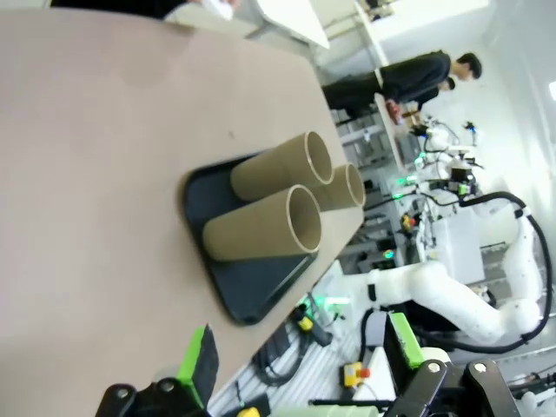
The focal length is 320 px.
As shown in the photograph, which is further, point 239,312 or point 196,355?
point 239,312

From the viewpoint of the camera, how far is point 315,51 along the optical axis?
3762mm

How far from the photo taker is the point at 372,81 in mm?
2363

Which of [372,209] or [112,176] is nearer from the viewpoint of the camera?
[112,176]

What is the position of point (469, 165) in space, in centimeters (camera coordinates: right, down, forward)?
(58.0, -14.5, 82.9)

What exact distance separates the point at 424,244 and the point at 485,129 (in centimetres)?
296.5

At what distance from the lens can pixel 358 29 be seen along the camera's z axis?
3396 millimetres

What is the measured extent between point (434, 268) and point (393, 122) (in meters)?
1.702

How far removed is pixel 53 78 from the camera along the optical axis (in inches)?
11.65

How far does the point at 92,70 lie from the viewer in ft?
1.138

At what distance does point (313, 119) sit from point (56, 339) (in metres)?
0.843

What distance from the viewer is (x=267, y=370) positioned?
2.321 ft

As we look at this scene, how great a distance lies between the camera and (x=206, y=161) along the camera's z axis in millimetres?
502

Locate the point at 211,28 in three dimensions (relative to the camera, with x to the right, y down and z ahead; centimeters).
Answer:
(-49.5, -139.0, 206.4)

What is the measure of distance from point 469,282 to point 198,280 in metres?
2.092

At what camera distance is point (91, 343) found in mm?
285

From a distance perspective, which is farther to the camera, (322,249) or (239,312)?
(322,249)

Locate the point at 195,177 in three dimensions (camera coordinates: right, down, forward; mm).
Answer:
(-124, -54, 465)

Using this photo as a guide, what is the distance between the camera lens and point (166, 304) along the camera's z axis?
382 millimetres

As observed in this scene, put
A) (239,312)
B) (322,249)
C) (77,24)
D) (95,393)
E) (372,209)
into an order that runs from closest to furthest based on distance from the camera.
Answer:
(95,393) → (77,24) → (239,312) → (322,249) → (372,209)

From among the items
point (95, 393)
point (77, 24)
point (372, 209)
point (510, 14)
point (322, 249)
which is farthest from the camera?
point (510, 14)

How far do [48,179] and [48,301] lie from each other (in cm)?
13.2

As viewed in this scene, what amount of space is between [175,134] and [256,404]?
602 mm
